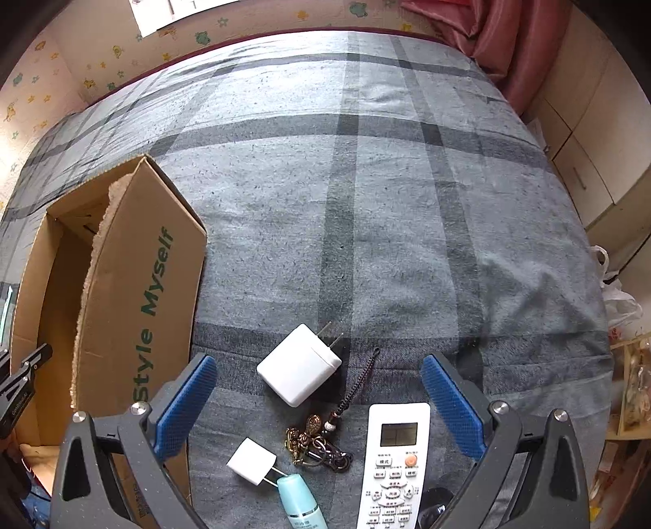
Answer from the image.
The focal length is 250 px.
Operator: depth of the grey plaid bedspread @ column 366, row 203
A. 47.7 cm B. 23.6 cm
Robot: B. 23.6 cm
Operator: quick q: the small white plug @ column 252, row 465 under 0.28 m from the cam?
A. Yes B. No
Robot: A. Yes
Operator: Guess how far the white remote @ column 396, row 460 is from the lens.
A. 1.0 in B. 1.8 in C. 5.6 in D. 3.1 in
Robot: C. 5.6 in
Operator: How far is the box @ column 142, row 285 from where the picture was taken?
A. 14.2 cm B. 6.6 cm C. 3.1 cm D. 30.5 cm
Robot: A. 14.2 cm
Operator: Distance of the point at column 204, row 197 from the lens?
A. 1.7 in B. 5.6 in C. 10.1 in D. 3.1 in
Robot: C. 10.1 in
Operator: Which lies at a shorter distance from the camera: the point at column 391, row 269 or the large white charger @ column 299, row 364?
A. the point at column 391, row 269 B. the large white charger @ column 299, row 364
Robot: B. the large white charger @ column 299, row 364
